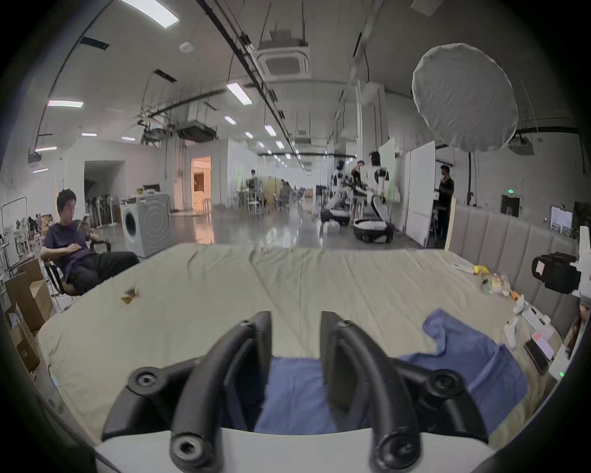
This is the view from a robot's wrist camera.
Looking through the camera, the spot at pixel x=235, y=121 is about 6.26 meters away.
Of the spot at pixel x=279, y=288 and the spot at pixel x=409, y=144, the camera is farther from the spot at pixel x=409, y=144.
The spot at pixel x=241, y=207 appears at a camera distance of 6.63 meters.
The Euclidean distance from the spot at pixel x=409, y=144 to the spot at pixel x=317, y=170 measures 4.02 meters.
